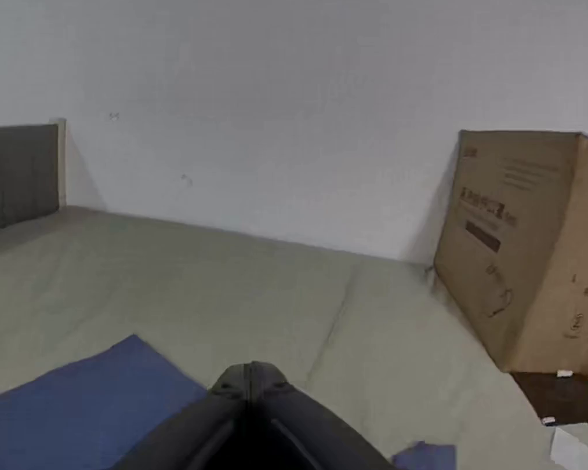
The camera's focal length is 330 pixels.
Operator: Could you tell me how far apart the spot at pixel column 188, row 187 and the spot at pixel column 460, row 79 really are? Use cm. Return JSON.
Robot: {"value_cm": 104.1}
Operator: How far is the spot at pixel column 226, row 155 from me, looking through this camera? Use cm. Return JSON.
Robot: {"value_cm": 110.3}
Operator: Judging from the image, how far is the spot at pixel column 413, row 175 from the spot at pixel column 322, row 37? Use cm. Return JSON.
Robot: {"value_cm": 55.4}
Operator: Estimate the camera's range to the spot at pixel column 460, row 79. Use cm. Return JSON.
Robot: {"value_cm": 97.2}
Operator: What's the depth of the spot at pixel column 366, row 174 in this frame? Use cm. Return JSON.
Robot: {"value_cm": 109.3}
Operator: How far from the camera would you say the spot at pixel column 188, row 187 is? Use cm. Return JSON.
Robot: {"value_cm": 114.2}
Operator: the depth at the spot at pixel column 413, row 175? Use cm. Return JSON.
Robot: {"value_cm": 108.1}
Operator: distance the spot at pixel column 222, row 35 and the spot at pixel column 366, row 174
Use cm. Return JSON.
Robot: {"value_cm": 68.7}
